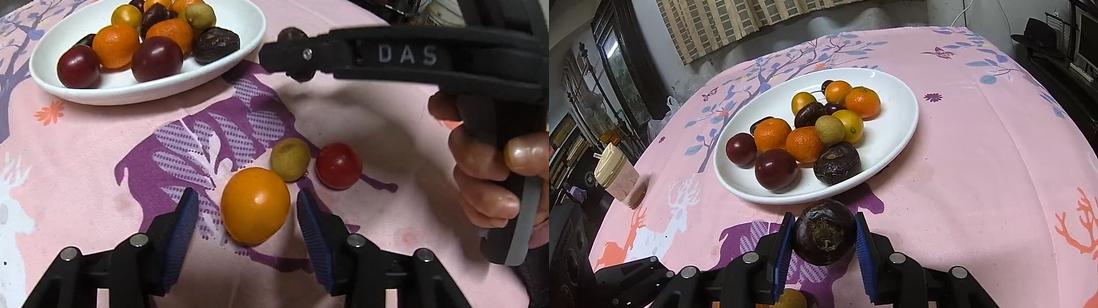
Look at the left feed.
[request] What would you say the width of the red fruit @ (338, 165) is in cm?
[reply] 2.8cm.
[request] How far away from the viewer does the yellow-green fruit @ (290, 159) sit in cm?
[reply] 13.8cm.
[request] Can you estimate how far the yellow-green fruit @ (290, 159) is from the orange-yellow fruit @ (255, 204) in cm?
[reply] 4.3cm.
